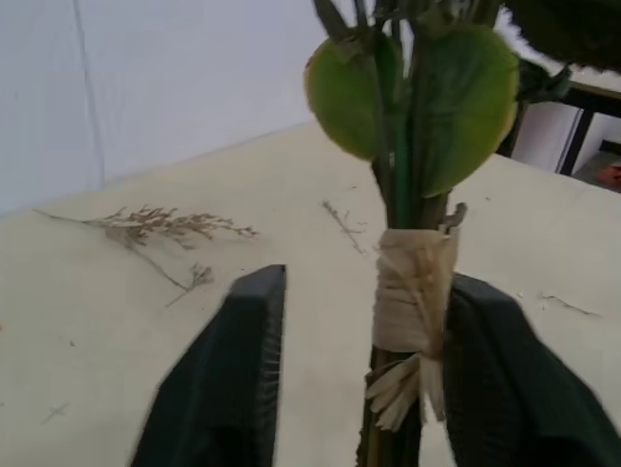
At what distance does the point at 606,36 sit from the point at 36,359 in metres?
0.351

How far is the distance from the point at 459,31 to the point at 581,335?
14.61 inches

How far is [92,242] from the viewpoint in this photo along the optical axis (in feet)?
1.458

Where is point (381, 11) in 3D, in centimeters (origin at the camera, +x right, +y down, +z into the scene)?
(1.3, -4.1, 9.3)

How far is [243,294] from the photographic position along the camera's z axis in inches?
3.56

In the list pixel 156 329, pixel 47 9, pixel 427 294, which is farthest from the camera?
pixel 47 9

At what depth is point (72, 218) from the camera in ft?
1.567

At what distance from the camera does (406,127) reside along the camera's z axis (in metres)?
0.091

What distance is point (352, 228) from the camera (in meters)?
0.502

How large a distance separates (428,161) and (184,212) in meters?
0.443

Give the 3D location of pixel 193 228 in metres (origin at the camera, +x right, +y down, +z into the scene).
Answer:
(-0.111, -0.005, 0.469)

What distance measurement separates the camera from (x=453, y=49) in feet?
0.292

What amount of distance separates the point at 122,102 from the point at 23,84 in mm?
96

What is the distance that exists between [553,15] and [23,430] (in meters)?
0.317

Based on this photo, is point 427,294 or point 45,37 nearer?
point 427,294

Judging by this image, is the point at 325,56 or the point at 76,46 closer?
the point at 325,56

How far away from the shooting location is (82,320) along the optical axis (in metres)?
0.357

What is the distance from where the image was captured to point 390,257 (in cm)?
8.9

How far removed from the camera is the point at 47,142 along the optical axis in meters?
0.481

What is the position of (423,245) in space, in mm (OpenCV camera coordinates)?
(20, 2, 87)

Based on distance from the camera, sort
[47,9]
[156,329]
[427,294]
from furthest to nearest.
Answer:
[47,9] → [156,329] → [427,294]

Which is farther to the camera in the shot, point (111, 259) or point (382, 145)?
point (111, 259)

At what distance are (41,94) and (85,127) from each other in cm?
5.1
